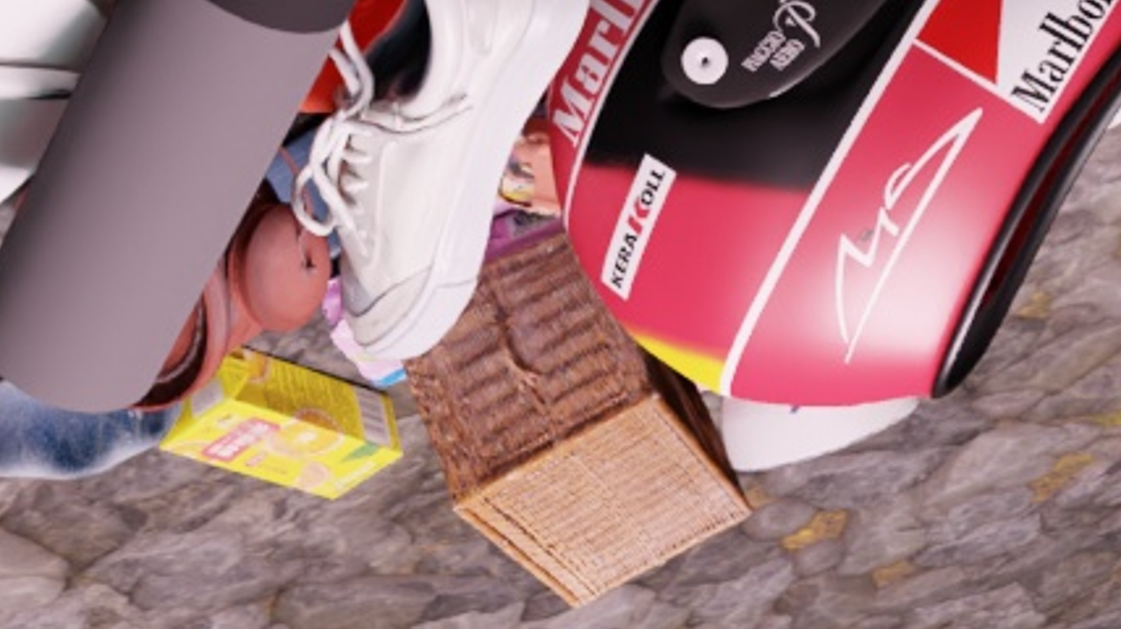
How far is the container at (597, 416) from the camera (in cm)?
123.1
